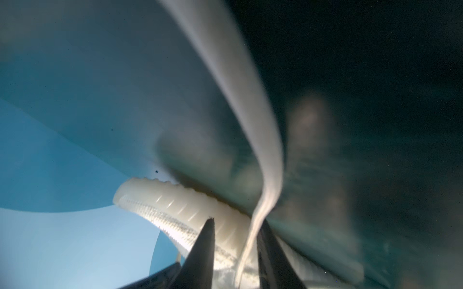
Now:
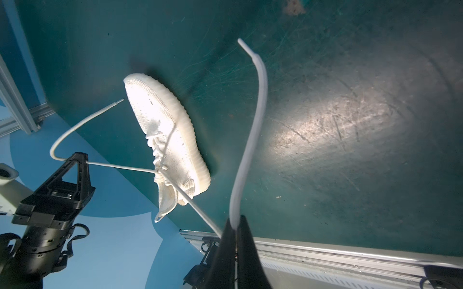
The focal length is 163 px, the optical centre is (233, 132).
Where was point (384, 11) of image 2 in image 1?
out of view
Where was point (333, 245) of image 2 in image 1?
out of view
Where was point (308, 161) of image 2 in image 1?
out of view
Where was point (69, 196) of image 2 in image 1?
moved
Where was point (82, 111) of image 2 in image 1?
out of view
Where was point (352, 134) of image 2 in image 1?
out of view
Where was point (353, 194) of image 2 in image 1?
out of view
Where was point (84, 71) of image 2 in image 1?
out of view
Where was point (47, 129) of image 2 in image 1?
out of view
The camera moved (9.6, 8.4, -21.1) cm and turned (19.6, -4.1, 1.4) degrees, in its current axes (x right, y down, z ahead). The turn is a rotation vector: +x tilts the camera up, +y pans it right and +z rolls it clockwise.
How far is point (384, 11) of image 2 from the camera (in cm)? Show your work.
Match in image 1: out of view, so can't triangulate
Depth by eye: about 11.5 cm
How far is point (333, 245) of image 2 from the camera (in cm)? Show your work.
Match in image 1: out of view, so can't triangulate
Depth by eye: about 29.4 cm
